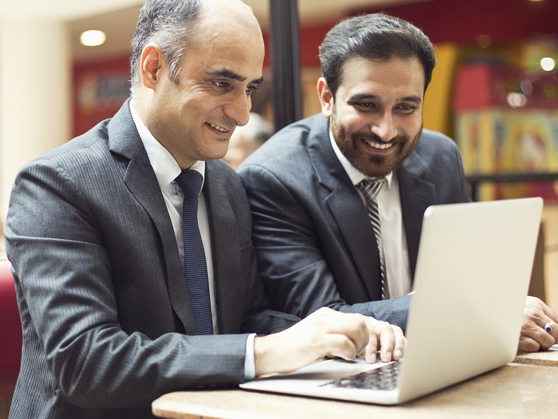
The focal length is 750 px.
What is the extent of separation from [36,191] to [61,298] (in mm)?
222

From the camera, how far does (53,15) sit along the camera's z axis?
598 centimetres

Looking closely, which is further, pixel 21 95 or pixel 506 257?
pixel 21 95

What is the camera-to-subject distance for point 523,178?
4167mm

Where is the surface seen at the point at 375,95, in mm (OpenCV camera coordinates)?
(241, -283, 1859)

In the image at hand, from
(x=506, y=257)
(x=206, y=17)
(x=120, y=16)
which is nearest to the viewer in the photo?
(x=506, y=257)

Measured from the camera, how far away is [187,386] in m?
1.13

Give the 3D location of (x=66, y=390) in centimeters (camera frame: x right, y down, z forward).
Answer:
(-33, 28, 118)

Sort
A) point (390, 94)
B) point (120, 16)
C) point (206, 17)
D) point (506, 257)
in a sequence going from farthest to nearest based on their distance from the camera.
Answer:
point (120, 16) → point (390, 94) → point (206, 17) → point (506, 257)

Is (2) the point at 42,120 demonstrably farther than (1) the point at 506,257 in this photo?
Yes

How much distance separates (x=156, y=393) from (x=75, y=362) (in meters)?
0.14

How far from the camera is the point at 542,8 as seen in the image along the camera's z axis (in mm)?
5856

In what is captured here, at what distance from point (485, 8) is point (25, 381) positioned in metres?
5.42

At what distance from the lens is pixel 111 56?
7.13 meters

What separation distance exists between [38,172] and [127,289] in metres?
0.26

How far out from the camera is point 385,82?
6.06 feet

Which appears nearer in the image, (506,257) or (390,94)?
(506,257)

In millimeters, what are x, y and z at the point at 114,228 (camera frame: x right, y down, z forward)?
(-289, 34, 1327)

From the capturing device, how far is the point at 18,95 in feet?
19.8

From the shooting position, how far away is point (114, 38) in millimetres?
6408

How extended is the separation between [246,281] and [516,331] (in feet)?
2.22

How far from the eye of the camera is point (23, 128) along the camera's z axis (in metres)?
6.04

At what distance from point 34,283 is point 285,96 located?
1.98 meters
